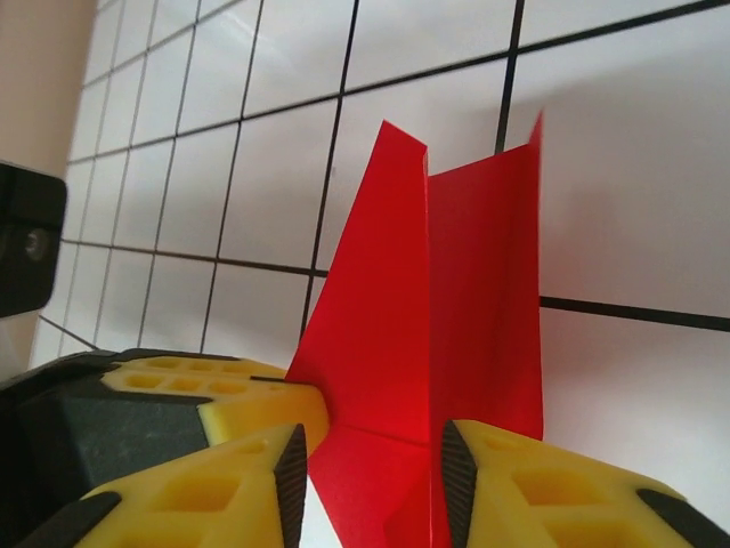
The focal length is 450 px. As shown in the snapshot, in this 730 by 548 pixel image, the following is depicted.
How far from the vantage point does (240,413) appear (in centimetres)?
11.7

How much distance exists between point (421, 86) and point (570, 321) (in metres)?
0.128

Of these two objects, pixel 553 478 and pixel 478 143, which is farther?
pixel 478 143

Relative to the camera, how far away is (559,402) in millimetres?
155

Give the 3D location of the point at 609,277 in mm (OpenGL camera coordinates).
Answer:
(82, 0, -150)

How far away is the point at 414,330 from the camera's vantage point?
0.129m

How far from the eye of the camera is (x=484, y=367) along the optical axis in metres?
0.168

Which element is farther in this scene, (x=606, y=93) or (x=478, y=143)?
(x=478, y=143)

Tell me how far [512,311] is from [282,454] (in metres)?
0.118

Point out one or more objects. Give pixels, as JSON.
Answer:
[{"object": "paper", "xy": [434, 297]}]

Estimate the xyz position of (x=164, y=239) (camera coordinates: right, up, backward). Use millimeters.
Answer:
(-165, 33, -370)

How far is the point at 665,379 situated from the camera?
13.6 centimetres

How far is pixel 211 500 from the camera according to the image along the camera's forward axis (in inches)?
2.87

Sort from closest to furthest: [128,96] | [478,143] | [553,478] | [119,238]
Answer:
1. [553,478]
2. [478,143]
3. [119,238]
4. [128,96]

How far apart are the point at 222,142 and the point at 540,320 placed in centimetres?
26.1

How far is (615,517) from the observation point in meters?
0.057

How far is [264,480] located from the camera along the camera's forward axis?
6.7 centimetres

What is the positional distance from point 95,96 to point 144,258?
0.292 m
